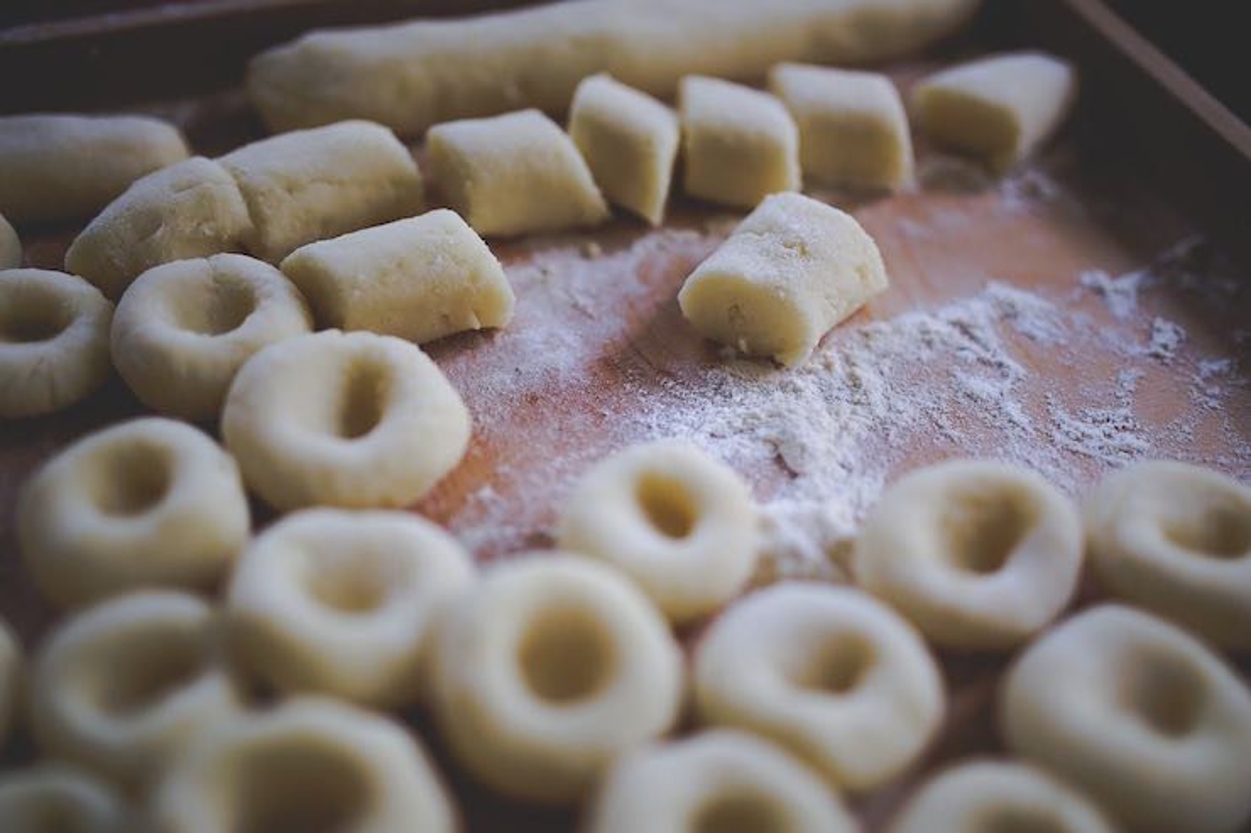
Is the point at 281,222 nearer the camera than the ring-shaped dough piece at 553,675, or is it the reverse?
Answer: ring-shaped dough piece at 553,675
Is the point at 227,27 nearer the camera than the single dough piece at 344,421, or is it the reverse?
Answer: single dough piece at 344,421
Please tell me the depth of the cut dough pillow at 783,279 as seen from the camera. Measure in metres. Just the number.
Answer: 0.26
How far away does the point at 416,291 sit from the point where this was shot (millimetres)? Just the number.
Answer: 252
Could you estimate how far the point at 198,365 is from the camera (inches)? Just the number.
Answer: 9
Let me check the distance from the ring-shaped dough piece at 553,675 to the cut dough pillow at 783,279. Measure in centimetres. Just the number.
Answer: 8
